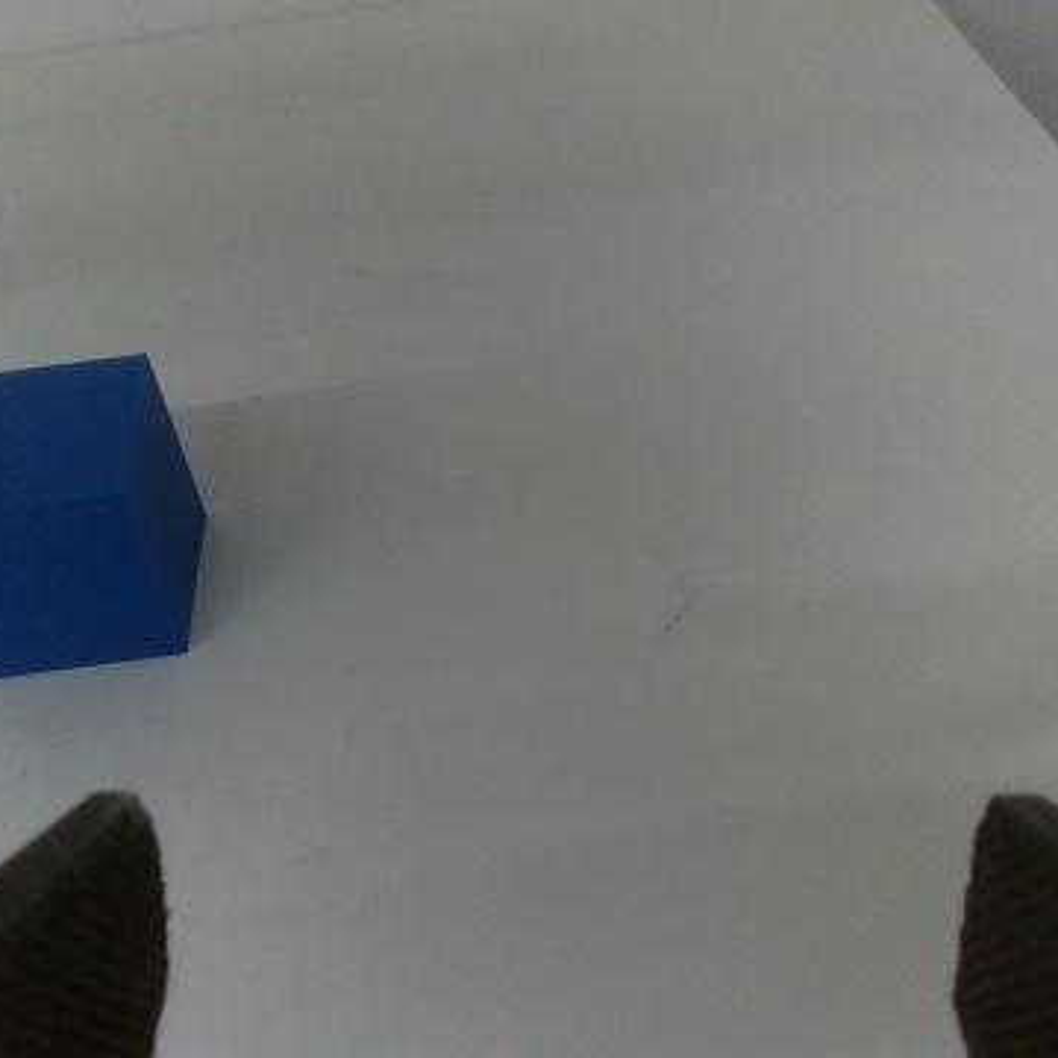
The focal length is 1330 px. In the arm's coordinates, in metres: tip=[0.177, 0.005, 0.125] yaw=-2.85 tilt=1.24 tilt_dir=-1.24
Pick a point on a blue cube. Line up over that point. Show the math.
Blue cube: pixel (48, 518)
Spot straight below the gripper: below the picture
Gap right in the picture: about -0.108 m
Gap up in the picture: about 0.143 m
Picture right, in the arm's axes = (cos(yaw), sin(yaw)) = (cos(-2.85), sin(-2.85)) = (-0.958, -0.287)
Picture up, in the arm's axes = (-sin(yaw), cos(yaw)) = (0.287, -0.958)
Move = gap right * picture right + gap up * picture up = -0.108 * (-0.958, -0.287) + 0.143 * (0.287, -0.958) = (0.145, -0.106) m
New position = tip + move = (0.177, 0.005) + (0.145, -0.106) = (0.322, -0.101) m
Distance to move = sqrt(0.145^2 + (-0.106)^2) = 0.180 m
Already lined up (within 0.02 m)? 0.180 >= 0.02, so no
